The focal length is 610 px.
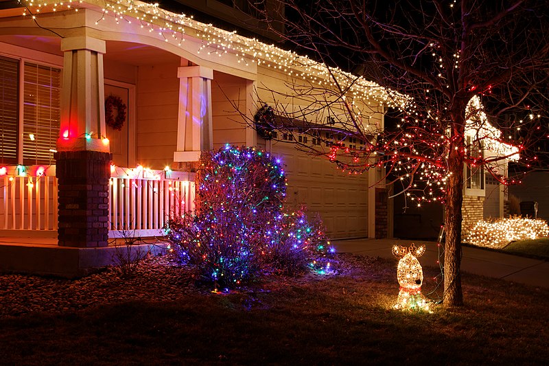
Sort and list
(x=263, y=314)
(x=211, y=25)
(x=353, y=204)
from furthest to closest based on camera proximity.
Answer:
1. (x=353, y=204)
2. (x=211, y=25)
3. (x=263, y=314)

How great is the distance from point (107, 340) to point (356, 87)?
9.85 m

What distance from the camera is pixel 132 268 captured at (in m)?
7.94

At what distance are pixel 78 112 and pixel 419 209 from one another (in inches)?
417

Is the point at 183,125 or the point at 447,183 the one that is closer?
the point at 447,183

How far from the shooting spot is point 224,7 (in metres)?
12.2

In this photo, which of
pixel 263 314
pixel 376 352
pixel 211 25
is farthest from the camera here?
pixel 211 25

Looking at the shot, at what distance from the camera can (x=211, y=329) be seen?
19.1ft

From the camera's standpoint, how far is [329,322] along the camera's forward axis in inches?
248

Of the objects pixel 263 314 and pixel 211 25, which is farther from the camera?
pixel 211 25

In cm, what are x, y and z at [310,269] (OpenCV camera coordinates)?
(54, 131, 921)

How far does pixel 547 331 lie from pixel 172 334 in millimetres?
3856

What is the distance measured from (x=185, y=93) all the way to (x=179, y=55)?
677 mm

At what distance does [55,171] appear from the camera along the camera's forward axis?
866cm

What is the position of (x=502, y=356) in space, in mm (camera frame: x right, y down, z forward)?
(2035, 1543, 5434)

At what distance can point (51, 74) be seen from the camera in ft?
35.0

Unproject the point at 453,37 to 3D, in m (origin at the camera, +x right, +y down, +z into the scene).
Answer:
(2.28, -1.85, 7.73)

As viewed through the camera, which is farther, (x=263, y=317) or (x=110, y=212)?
(x=110, y=212)

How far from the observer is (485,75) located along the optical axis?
9.11 m

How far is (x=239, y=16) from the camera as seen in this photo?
499 inches

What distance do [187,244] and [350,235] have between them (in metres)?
7.45

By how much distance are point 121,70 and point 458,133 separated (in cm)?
694

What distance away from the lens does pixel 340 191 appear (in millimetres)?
14469
